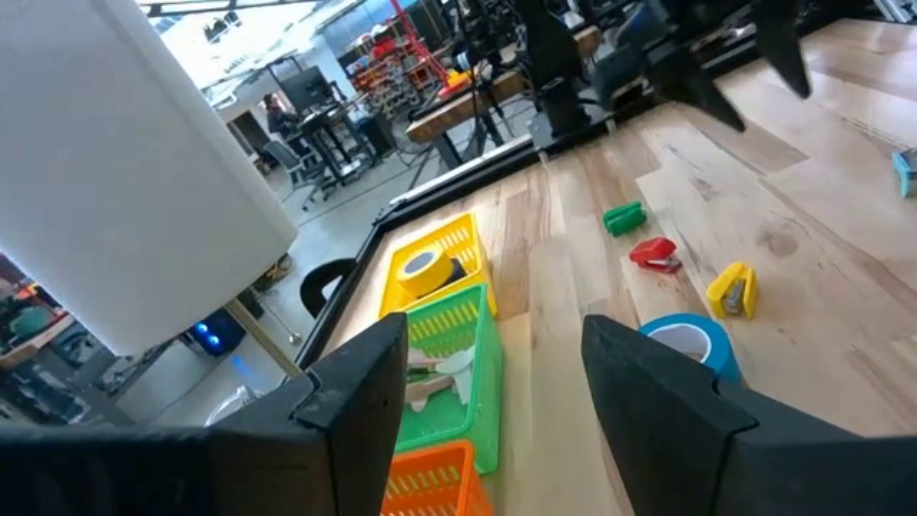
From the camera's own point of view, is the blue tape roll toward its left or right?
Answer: right
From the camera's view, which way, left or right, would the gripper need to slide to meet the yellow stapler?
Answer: right
